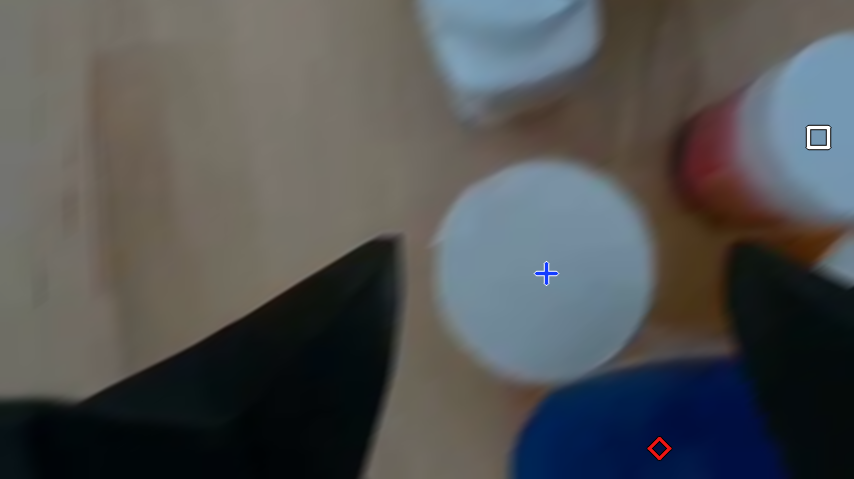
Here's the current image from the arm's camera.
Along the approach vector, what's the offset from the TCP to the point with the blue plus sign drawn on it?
2.7 centimetres.
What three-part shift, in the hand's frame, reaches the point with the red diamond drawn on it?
Right: 1.6 centimetres / down: 3.5 centimetres / forward: 0.1 centimetres.
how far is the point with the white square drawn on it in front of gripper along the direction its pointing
3.3 centimetres.
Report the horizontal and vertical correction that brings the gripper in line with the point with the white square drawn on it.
Right: 5.0 centimetres / up: 1.3 centimetres.
